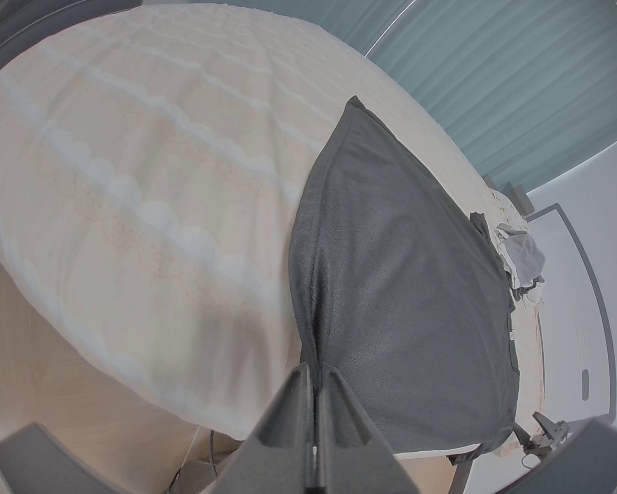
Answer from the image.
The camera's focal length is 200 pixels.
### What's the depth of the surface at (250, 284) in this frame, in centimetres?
It's roughly 11 cm from the lens.

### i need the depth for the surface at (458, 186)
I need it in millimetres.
I'd estimate 484 mm.

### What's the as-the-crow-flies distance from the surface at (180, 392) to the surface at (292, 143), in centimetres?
21 cm

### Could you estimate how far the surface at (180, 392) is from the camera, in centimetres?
7 cm, roughly.

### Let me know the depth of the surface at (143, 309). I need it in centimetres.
It's about 8 cm away.

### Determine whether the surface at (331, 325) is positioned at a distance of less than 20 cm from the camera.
Yes.

